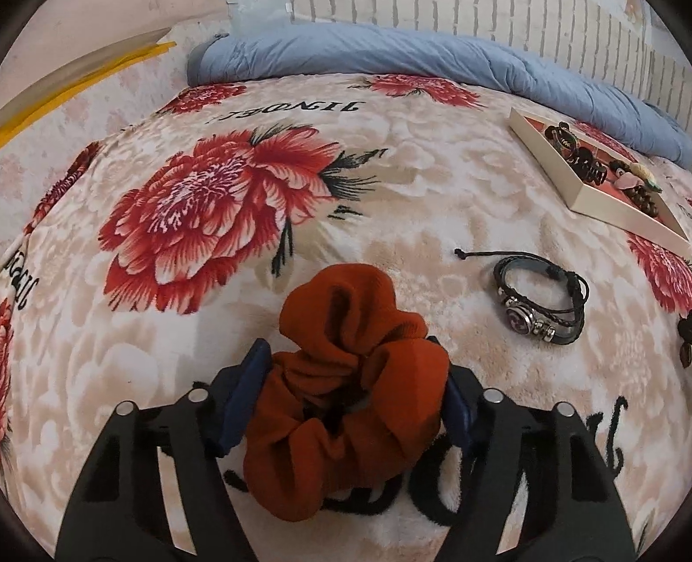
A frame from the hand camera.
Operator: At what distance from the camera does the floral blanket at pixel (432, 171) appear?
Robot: 22.2 cm.
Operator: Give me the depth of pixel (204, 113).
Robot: 42.1 cm.
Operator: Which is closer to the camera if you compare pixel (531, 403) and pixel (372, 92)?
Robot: Pixel (531, 403).
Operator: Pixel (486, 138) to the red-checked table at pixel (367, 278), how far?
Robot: Can't see any red-checked table.
